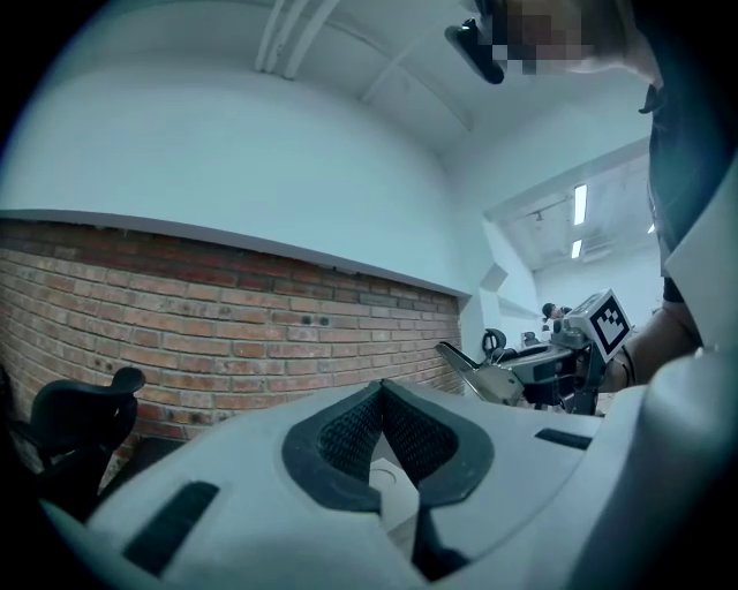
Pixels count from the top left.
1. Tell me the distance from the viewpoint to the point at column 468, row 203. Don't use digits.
One hundred thirty-nine centimetres.
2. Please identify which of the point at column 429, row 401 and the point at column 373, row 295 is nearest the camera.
The point at column 429, row 401.
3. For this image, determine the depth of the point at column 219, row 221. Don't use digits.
Forty centimetres.
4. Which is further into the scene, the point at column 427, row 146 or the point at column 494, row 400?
The point at column 427, row 146.
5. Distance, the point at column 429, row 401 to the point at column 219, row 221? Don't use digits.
Sixty-five centimetres.
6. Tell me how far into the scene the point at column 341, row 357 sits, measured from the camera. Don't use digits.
Sixty-eight centimetres.
